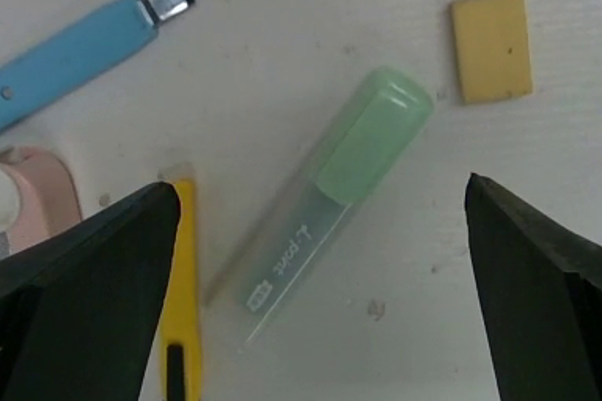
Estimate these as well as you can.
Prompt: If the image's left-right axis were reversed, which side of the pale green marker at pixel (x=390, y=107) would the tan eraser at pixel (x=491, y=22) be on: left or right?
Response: Left

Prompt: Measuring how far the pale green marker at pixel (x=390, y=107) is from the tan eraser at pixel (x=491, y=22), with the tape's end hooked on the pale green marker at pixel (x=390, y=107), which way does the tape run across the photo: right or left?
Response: Right

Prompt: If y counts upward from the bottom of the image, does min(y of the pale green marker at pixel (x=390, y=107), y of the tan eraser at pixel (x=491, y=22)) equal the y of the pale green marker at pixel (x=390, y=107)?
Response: Yes

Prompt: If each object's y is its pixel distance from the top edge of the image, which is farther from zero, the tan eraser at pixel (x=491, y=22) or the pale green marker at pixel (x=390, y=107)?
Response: The pale green marker

